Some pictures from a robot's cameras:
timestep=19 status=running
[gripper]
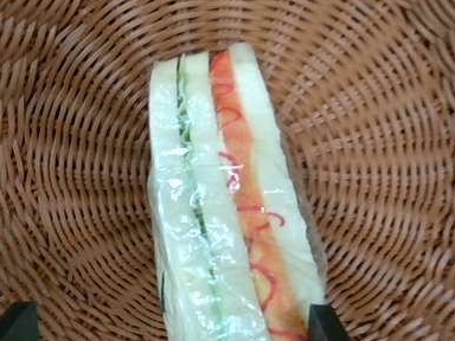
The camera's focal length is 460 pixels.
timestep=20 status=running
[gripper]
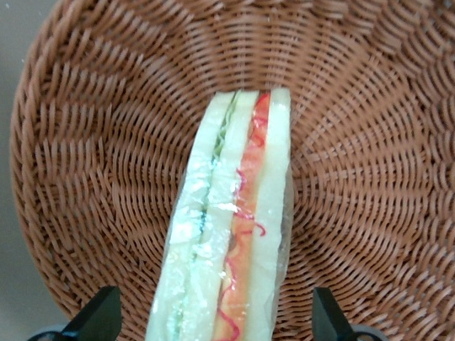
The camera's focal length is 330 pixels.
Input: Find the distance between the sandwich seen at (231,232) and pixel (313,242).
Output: Around 10.5 cm, point to point.
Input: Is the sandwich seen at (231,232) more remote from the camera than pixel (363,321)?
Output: no
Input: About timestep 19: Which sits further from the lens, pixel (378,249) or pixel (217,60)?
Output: That's pixel (378,249).
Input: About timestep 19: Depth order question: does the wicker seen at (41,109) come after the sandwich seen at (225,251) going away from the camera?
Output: yes
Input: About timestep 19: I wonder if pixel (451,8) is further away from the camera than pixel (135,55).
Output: no
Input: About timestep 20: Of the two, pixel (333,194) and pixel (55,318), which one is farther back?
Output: Pixel (55,318) is deeper.
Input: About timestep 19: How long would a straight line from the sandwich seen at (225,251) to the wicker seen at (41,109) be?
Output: Best guess: 13.7 cm.
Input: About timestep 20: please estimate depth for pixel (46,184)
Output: Roughly 21.0 cm.
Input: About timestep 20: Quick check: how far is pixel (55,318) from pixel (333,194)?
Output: Estimated: 25.3 cm.
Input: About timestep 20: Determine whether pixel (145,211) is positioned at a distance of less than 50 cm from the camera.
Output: yes
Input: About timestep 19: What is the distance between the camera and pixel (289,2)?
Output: Roughly 21.6 cm.
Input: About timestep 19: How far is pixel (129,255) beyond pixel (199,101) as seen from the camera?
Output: Roughly 7.3 cm.
